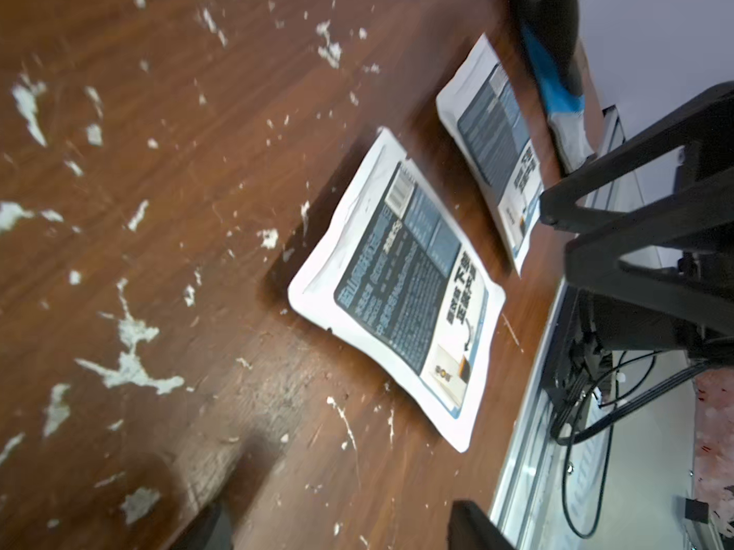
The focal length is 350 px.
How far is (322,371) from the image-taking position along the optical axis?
0.137 metres

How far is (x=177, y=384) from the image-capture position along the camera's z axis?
0.327 ft

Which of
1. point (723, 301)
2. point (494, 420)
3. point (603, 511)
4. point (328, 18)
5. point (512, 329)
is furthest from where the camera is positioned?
point (603, 511)

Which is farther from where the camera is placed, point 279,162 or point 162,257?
point 279,162

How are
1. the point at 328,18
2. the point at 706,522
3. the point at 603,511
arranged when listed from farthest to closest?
the point at 706,522, the point at 603,511, the point at 328,18

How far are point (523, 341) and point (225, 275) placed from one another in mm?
223

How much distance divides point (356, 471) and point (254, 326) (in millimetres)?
73

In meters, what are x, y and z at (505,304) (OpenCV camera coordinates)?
(0.094, 0.021, 0.250)

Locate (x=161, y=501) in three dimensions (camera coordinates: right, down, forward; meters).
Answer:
(-0.060, 0.061, 0.091)

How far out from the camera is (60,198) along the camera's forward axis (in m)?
0.089

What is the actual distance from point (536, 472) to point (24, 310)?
0.975 ft

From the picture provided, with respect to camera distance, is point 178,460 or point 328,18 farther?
point 328,18

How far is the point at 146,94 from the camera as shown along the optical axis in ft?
0.356

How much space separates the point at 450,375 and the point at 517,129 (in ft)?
0.593

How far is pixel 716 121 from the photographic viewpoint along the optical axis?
0.535 feet

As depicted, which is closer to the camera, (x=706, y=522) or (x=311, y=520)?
(x=311, y=520)

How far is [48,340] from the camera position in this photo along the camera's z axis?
82 mm

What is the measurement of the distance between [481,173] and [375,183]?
94 millimetres

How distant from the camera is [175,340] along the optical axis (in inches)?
4.01

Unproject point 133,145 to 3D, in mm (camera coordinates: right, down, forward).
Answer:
(-71, -36, 104)

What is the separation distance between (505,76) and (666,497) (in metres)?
0.548

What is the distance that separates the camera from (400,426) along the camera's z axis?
16.3 centimetres

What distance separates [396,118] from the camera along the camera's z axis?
0.194 meters
